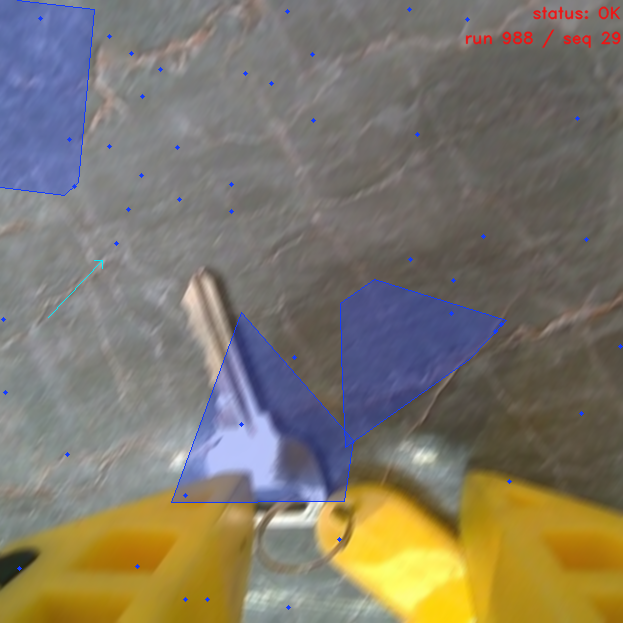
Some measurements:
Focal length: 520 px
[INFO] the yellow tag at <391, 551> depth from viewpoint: 0.10 metres
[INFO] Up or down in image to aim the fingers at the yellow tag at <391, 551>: Down
